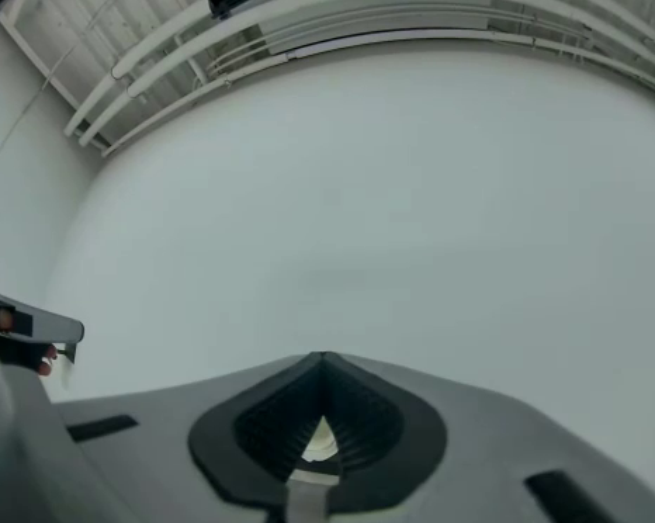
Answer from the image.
Relative to the camera, the surface at (354,194) sits at a depth of 43.7 cm.
Of the surface at (381,218) and the surface at (305,127), the more remote from the camera is the surface at (305,127).
The range from the camera to the surface at (336,243) is 40.2 cm.
The surface at (442,97) is at a depth of 51.2 cm.
From the viewpoint of this photo, the surface at (420,186) is 40.9 cm away.
The surface at (381,156) is at a depth of 46.4 cm.
